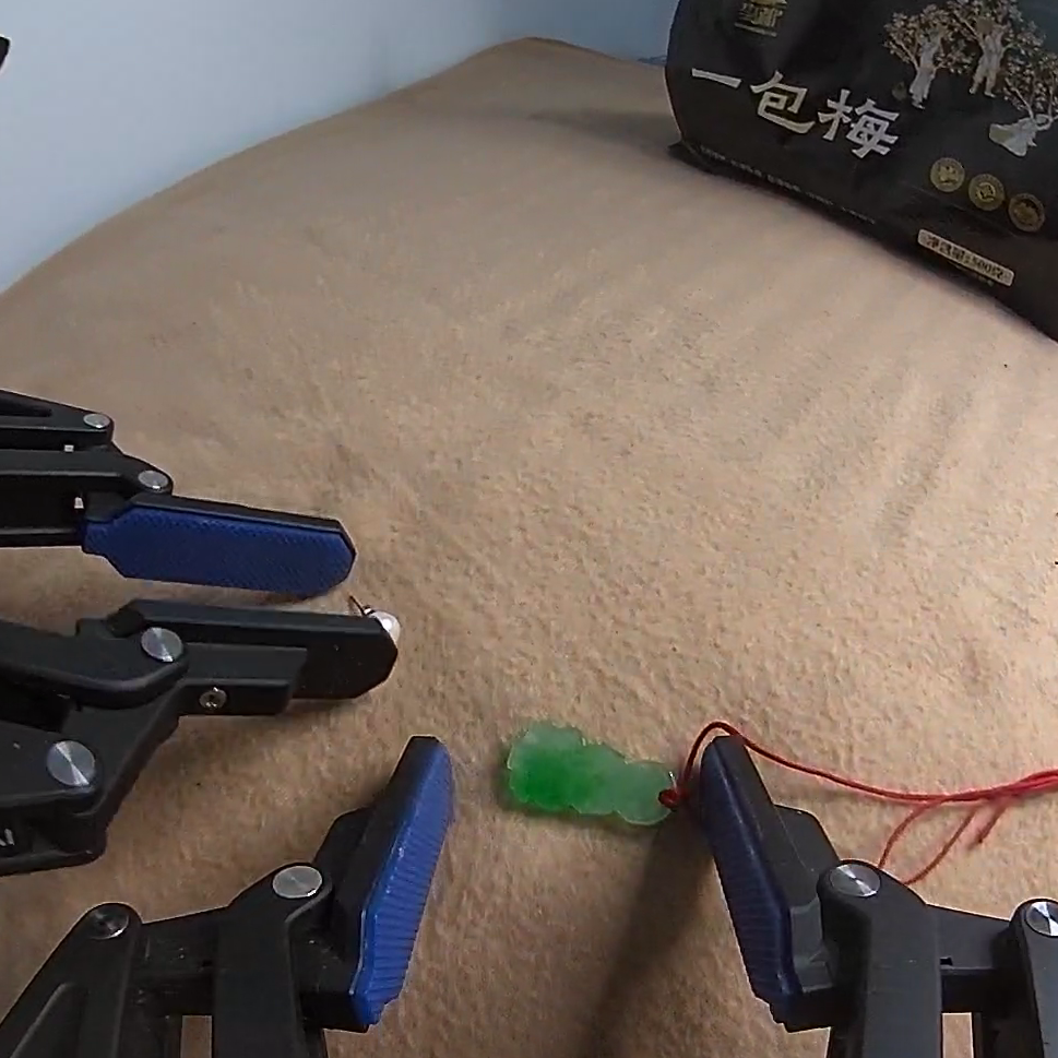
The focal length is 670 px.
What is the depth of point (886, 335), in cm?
21.1
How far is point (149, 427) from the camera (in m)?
0.19
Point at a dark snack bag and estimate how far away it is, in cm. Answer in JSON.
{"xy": [944, 102], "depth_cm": 20.3}
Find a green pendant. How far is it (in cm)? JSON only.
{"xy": [556, 772], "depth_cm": 12.1}
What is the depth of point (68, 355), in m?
0.22
